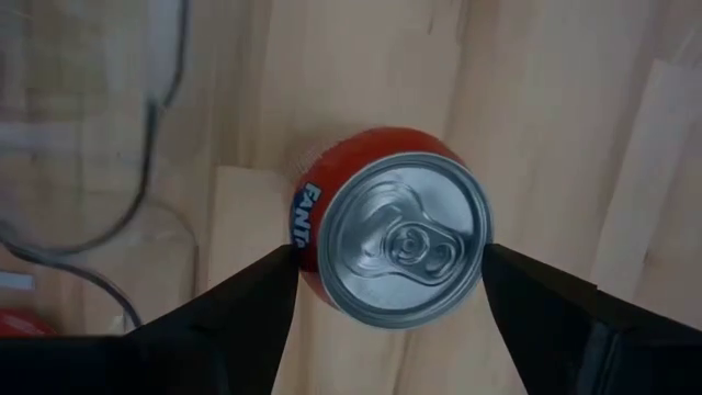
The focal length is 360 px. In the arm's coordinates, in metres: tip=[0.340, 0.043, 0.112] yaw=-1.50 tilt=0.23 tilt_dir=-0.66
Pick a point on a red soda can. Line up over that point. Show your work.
Red soda can: pixel (389, 241)
Where the gripper would land: (386, 262)
Offset right in the picture ~ 0.000 m
Offset up in the picture ~ 0.008 m
Picture right, in the arm's axes = (cos(yaw), sin(yaw)) = (cos(-1.50), sin(-1.50)) = (0.071, -0.997)
Picture up, in the arm's axes = (-sin(yaw), cos(yaw)) = (0.997, 0.071)
Move = offset right * picture right + offset up * picture up = 0.000 * (0.071, -0.997) + 0.008 * (0.997, 0.071) = (0.008, 0.001) m
Goal = tip + move = (0.340, 0.043) + (0.008, 0.001) = (0.348, 0.044) m
Length of the move = sqrt(0.008**2 + 0.001**2) = 0.008 m
Lined up already (within 0.02 m)? 0.008 < 0.02, so yes
